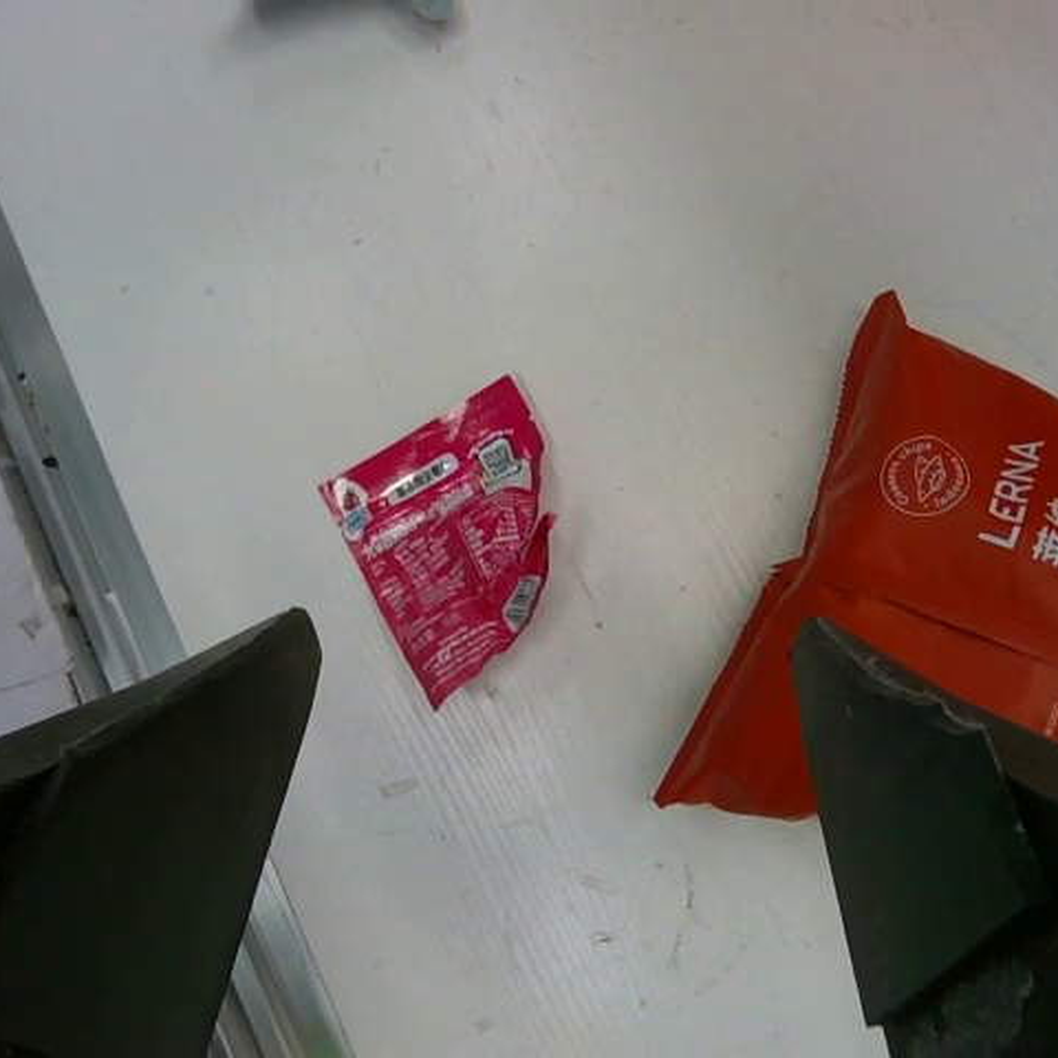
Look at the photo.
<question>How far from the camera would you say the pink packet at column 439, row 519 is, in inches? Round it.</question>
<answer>13</answer>
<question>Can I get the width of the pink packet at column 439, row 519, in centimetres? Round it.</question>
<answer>7</answer>
